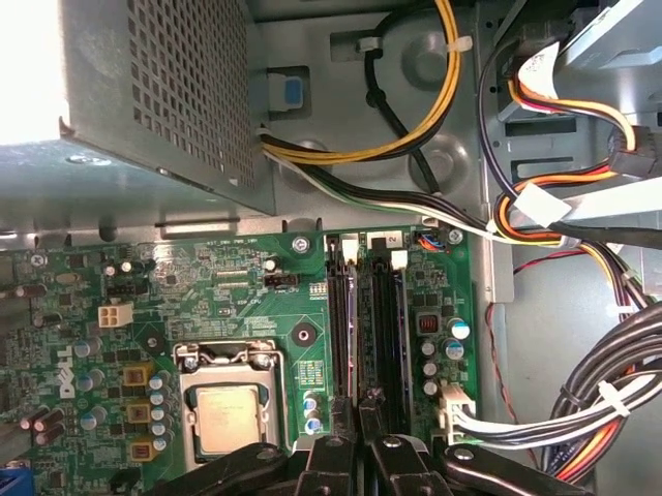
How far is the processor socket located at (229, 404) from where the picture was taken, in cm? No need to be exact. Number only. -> 19
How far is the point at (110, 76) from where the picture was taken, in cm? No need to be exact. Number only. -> 7
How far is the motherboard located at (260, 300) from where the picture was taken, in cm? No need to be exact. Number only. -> 20
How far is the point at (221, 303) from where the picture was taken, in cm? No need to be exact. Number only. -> 20
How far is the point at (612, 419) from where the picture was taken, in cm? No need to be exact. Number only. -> 13
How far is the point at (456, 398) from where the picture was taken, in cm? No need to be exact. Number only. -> 17
